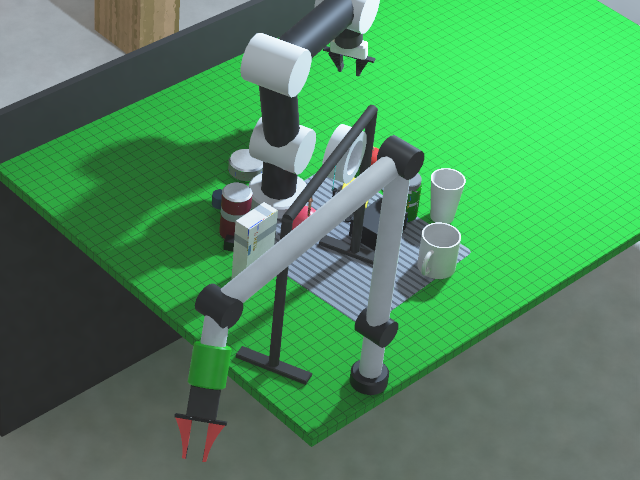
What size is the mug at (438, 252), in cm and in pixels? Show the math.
Actual size ≈ 12.4 cm
Edge pixels: (434, 278), (443, 223)
Size in pixels = √((443 − 434)² + (278 − 223)²) = 56 px
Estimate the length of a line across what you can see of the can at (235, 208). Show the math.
Actual size ≈ 11.5 cm
Edge pixels: (234, 235), (237, 183)
Size in pixels = √((237 − 234)² + (235 − 183)²) = 52 px
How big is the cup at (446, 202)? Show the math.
Actual size ≈ 12.4 cm
Edge pixels: (446, 223), (448, 168)
Size in pixels = √((448 − 446)² + (223 − 168)²) = 55 px
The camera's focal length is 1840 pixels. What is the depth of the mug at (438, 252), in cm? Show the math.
Depth = focal length × actual size ÷ size in pixels = 1840 × 12.4 ÷ 56 = 407.4 cm
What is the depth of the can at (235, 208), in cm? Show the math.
Depth = focal length × actual size ÷ size in pixels = 1840 × 11.5 ÷ 52 = 406.9 cm
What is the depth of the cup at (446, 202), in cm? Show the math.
Depth = focal length × actual size ÷ size in pixels = 1840 × 12.4 ÷ 55 = 414.8 cm
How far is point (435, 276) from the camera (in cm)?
400.5
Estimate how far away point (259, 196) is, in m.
4.12
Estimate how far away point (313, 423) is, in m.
3.65
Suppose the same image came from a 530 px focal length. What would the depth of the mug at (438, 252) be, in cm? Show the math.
Depth = focal length × actual size ÷ size in pixels = 530 × 12.4 ÷ 56 = 117.4 cm
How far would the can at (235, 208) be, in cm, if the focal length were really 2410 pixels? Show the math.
Depth = focal length × actual size ÷ size in pixels = 2410 × 11.5 ÷ 52 = 533.0 cm
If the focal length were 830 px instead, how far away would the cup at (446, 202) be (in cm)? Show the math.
Depth = focal length × actual size ÷ size in pixels = 830 × 12.4 ÷ 55 = 187.1 cm
